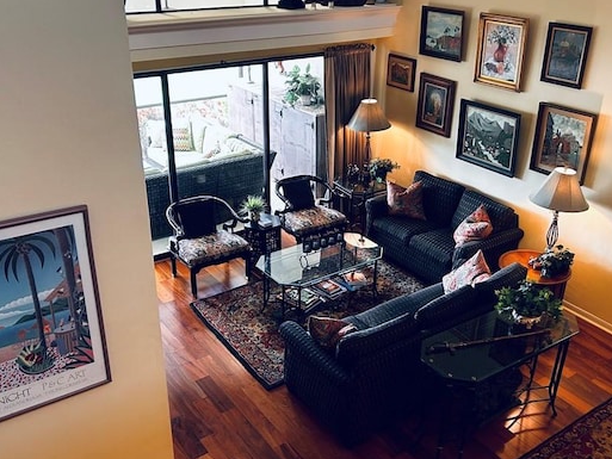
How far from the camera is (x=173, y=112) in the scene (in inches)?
264

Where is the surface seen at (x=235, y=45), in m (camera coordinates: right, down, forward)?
(-0.73, -1.91, 6.50)

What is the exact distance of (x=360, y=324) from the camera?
17.3 ft

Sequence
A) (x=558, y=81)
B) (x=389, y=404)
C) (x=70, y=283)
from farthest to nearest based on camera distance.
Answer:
1. (x=558, y=81)
2. (x=389, y=404)
3. (x=70, y=283)

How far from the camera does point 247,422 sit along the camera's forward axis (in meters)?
4.88

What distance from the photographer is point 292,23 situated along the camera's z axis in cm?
677

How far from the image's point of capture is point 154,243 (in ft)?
23.9

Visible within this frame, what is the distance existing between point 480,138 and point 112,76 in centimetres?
507

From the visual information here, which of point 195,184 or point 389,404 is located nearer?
point 389,404

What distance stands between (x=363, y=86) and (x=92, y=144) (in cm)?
566

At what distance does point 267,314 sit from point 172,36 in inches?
113

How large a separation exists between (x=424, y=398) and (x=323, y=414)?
0.79 metres

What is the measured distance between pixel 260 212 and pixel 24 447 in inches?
164

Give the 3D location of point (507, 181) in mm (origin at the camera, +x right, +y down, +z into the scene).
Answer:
(2156, -510, 6618)

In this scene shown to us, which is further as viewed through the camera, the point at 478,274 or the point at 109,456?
the point at 478,274

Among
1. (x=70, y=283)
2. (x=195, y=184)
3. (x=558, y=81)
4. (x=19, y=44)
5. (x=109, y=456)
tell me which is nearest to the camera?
(x=19, y=44)

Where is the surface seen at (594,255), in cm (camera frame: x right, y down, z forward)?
(276, 25, 590)

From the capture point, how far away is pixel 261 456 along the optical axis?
4.57 metres

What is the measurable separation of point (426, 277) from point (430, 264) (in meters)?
0.20

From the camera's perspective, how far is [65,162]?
2548 millimetres

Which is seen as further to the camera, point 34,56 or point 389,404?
point 389,404

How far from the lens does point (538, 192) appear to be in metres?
5.64

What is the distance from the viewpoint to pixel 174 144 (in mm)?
6864
